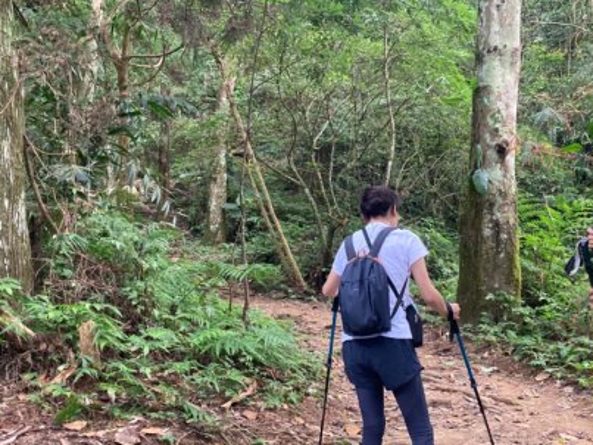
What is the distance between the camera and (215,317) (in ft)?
23.5

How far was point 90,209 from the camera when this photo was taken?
7254 mm

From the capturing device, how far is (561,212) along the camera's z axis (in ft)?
40.7

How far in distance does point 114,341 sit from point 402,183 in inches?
426

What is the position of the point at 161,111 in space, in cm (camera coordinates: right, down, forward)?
(-156, -128, 831)

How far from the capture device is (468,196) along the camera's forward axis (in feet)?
33.3

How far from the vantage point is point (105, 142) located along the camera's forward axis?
315 inches

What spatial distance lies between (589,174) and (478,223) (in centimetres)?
224

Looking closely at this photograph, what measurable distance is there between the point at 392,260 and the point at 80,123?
4.69 m

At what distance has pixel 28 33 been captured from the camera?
739 cm

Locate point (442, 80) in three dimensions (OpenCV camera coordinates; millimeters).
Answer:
(2901, -2824, 14050)

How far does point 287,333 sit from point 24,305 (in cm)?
254

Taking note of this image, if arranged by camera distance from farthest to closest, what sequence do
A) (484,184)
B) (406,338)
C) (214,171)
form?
(214,171) → (484,184) → (406,338)

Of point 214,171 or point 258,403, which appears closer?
point 258,403

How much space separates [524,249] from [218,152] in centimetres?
880

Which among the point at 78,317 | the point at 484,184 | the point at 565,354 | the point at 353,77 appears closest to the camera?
the point at 78,317

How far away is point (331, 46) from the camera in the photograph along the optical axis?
47.3 feet

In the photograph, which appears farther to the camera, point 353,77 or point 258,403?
point 353,77

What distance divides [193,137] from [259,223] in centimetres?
269

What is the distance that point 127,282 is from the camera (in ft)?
22.5

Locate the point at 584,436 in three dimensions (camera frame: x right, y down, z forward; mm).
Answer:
(2573, 1911, 6139)

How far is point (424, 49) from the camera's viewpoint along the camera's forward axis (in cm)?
1431

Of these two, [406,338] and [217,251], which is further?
[217,251]
